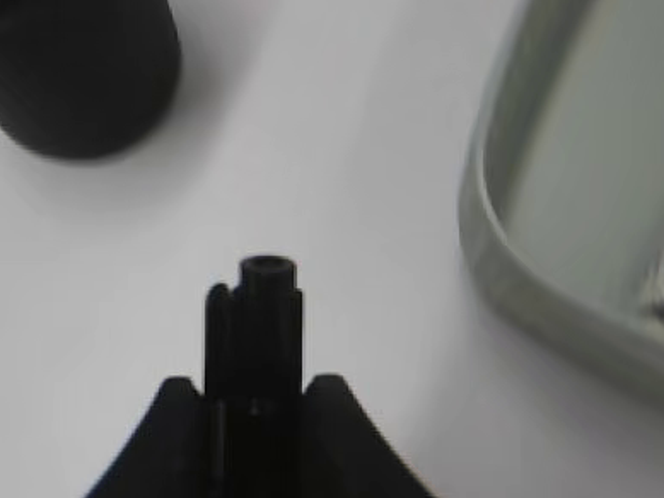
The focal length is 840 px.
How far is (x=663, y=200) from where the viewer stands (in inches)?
12.71

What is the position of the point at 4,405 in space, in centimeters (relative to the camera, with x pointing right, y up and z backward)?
(-11.7, -5.6, -29.1)

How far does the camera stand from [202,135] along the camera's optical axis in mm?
315

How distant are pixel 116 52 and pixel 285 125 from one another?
83 millimetres

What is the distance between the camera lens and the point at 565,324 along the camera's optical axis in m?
0.270

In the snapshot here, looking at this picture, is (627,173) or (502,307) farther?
(627,173)

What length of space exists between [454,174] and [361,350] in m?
0.074

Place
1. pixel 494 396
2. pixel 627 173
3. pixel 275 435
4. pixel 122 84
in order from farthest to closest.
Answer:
1. pixel 627 173
2. pixel 494 396
3. pixel 122 84
4. pixel 275 435

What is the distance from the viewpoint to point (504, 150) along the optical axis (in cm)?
31.2

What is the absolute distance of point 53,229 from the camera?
306 mm

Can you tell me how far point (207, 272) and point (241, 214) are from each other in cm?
2.5

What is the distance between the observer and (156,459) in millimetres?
92

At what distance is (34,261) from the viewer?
0.995 ft

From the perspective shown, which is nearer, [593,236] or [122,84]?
[122,84]

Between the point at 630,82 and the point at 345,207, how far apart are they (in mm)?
120

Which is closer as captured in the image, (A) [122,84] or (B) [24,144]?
(A) [122,84]

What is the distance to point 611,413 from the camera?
0.296 metres

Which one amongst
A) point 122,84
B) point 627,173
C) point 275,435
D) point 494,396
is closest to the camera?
point 275,435

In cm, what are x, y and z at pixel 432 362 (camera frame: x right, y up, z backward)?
(3.5, -4.0, -29.8)

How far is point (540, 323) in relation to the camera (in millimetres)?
285

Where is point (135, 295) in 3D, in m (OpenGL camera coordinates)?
(-0.072, -0.017, -0.301)

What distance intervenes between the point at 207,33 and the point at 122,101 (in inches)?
2.60
